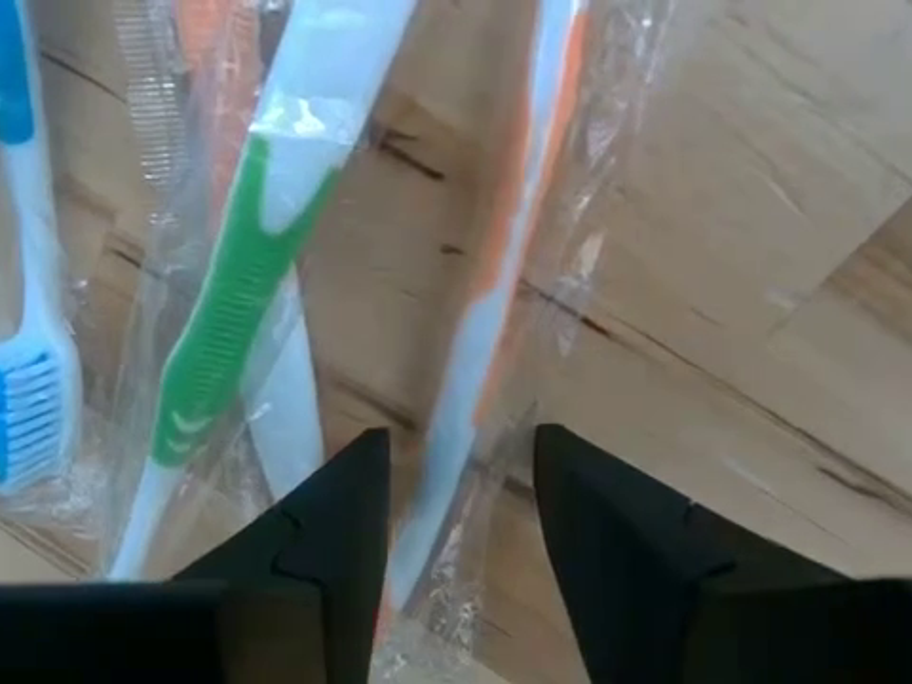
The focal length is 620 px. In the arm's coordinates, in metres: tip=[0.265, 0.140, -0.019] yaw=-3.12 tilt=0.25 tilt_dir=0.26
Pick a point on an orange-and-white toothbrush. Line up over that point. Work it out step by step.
Orange-and-white toothbrush: pixel (483, 325)
Going straight down, the gripper lands at: (474, 445)
Gap right in the image ≈ 0.002 m
Gap up in the image ≈ 0.027 m
Image right, in the arm's axes = (cos(yaw), sin(yaw)) = (cos(-3.12), sin(-3.12)) = (-1.000, -0.022)
Image up, in the arm's axes = (-sin(yaw), cos(yaw)) = (0.022, -1.000)
Move = gap right * image right + gap up * image up = 0.002 * (-1.000, -0.022) + 0.027 * (0.022, -1.000) = (-0.001, -0.027) m
New position = tip + move = (0.265, 0.140) + (-0.001, -0.027) = (0.264, 0.113) m
Length of the move = sqrt((-0.001)^2 + (-0.027)^2) = 0.027 m
Lined up before the move (within 0.02 m)? 0.027 >= 0.02, so no
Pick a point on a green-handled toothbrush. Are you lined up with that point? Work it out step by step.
Green-handled toothbrush: pixel (242, 303)
Going straight down, the gripper lands at: (474, 445)
Gap right in the image ≈ -0.037 m
Gap up in the image ≈ 0.027 m
Image right, in the arm's axes = (cos(yaw), sin(yaw)) = (cos(-3.12), sin(-3.12)) = (-1.000, -0.022)
Image up, in the arm's axes = (-sin(yaw), cos(yaw)) = (0.022, -1.000)
Move = gap right * image right + gap up * image up = -0.037 * (-1.000, -0.022) + 0.027 * (0.022, -1.000) = (0.038, -0.026) m
New position = tip + move = (0.265, 0.140) + (0.038, -0.026) = (0.303, 0.114) m
Length of the move = sqrt(0.038^2 + (-0.026)^2) = 0.046 m
Lined up (within 0.02 m)? 0.046 >= 0.02, so no
